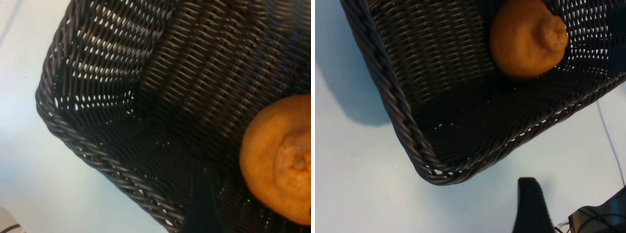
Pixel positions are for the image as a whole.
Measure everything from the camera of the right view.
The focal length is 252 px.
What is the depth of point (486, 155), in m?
0.23
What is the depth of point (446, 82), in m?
0.30
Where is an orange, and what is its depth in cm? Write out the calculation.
Location: (526, 39)
Opposite edges: (489, 39), (568, 39)
Size in pixels = 568 - 489 = 79 px
True size: about 9.4 cm
Depth = focal length * true size / size in pixels = 252 * 9.4 / 79 = 30.0 cm
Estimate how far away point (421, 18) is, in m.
0.28
